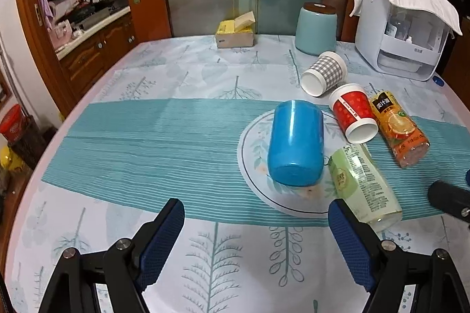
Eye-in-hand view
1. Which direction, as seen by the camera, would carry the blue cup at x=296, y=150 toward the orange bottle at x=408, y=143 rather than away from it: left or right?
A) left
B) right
B
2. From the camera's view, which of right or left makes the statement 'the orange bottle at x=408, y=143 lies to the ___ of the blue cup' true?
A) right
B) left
A
